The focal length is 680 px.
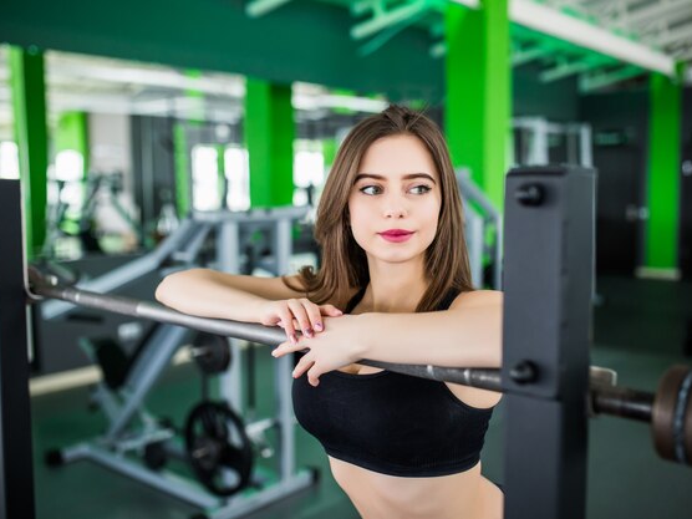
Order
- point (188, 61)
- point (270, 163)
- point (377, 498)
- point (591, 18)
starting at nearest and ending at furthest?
1. point (377, 498)
2. point (188, 61)
3. point (270, 163)
4. point (591, 18)

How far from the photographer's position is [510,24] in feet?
19.8

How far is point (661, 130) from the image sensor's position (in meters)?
9.51

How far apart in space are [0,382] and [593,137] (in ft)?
33.6

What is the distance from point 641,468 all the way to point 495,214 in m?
1.71

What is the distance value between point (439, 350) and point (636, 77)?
1187cm

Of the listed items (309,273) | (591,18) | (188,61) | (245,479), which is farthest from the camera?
(591,18)

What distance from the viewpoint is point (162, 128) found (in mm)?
12758

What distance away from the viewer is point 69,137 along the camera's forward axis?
14.2 metres

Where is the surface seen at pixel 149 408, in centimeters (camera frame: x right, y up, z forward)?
(-113, -86, 396)

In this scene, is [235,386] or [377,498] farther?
[235,386]

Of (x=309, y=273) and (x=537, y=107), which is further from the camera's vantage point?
(x=537, y=107)

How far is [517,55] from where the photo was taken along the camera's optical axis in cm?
753

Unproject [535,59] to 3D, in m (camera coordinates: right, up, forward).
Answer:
(2.37, 2.51, 8.48)

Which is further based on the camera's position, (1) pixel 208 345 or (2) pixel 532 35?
(2) pixel 532 35

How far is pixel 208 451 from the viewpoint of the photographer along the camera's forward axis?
266 cm

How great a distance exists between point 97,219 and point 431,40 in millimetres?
5574

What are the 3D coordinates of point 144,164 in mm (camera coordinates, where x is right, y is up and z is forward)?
(-3653, 1719, 12482)

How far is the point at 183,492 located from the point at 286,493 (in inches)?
16.7

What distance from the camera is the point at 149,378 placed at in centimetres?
300

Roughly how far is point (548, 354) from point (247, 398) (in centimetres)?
372

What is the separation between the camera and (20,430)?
3.43 ft

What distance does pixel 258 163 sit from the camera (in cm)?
606
